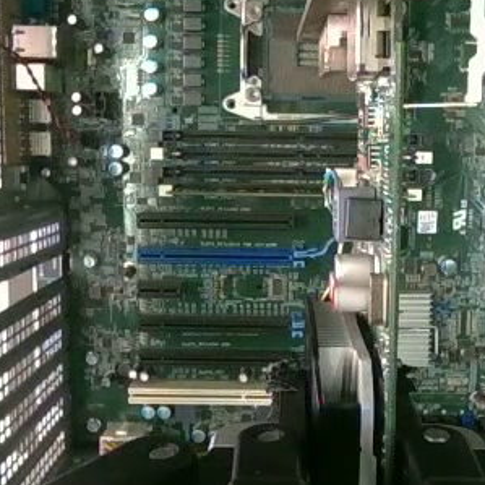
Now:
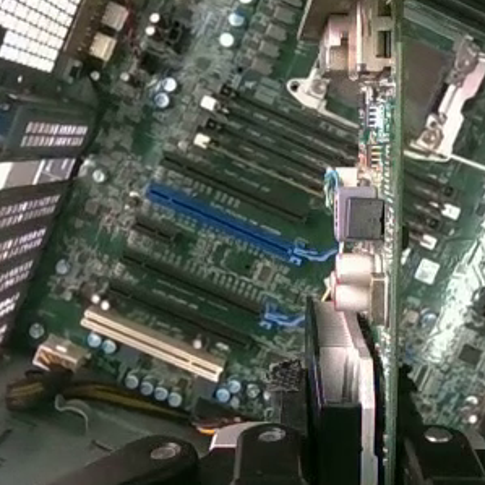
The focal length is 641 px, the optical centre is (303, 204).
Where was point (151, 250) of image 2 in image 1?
[165, 309]
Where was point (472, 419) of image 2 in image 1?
out of view
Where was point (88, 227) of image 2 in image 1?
[99, 312]
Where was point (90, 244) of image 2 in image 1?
[107, 326]
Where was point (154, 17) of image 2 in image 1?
[75, 96]
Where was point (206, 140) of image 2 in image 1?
[169, 188]
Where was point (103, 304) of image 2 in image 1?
[141, 376]
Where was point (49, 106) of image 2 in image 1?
[11, 220]
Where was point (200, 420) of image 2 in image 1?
hidden
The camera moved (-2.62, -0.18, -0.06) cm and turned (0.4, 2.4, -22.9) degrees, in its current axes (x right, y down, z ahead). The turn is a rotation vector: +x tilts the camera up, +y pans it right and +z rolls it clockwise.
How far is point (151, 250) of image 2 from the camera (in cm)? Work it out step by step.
Match in image 1: (165, 309)
Lens distortion: small
With the camera's turn undone = (165, 309) rotated by (-0.4, -2.4, 22.9) degrees = (106, 247)
Parallax in x = 106 - 151 = -45 px
Pixels from centre = 106 - 303 = -197 px
Depth = (focal length · move right - pixels from centre · move ahead) / parallax = (641 · (-2.62) - (-197) · (-0.06)) / (-45) = (-1679.42 - 11.82) / (-45) = -1691.24 / (-45) = 37.6 cm
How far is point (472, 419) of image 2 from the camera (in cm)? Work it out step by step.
Match in image 1: out of view, so can't triangulate
Depth ≈ 38.7 cm
